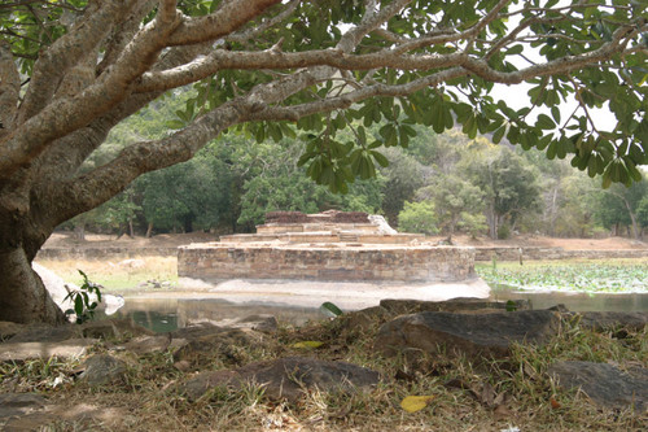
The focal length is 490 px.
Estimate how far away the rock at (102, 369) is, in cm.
207.2
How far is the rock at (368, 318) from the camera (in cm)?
282.4
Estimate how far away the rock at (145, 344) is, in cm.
246.1
